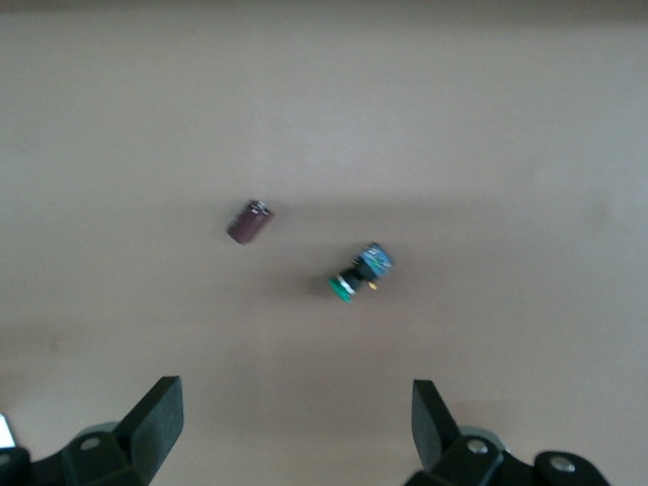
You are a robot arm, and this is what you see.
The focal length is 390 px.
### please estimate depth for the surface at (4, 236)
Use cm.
50.5 centimetres.

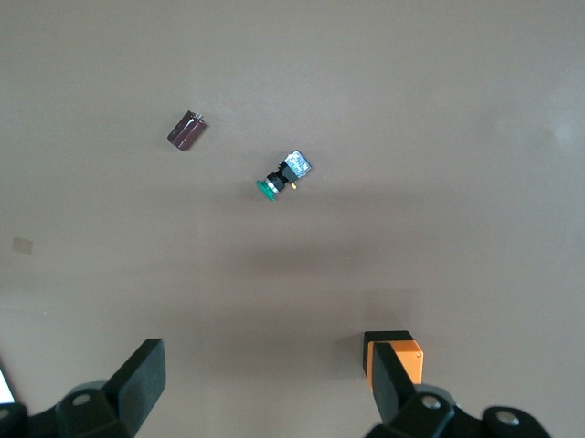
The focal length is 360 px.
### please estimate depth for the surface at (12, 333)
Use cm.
57.6 centimetres.

